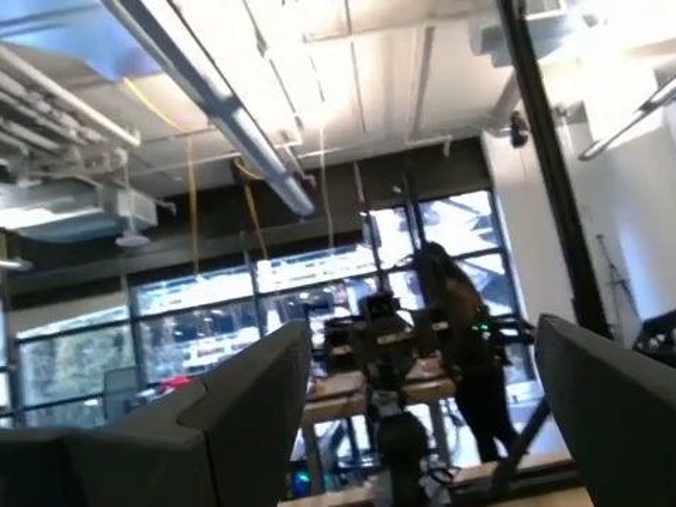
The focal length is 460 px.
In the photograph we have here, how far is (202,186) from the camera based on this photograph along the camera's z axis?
16.611 ft

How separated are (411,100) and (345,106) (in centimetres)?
61.1

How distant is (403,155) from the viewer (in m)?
5.120

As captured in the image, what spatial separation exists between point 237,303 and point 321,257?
1010 mm

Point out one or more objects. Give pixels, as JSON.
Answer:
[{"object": "person", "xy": [459, 338]}]

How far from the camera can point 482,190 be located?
4.963m

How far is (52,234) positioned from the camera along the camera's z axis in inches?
182.59

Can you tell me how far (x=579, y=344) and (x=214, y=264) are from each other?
16.731ft

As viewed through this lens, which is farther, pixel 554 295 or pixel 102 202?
pixel 554 295

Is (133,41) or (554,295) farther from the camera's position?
(554,295)

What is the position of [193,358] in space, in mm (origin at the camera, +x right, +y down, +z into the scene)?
(-1467, 1075, 4799)

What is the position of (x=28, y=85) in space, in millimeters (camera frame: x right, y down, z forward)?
(-1933, -1058, 3031)

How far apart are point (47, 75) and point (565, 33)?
3.383m

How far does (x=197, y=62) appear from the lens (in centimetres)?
260.9

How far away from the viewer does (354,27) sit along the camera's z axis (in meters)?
3.134

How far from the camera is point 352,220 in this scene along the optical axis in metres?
5.000

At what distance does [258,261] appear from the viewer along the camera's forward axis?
4993 mm

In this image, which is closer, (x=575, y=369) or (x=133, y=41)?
(x=575, y=369)
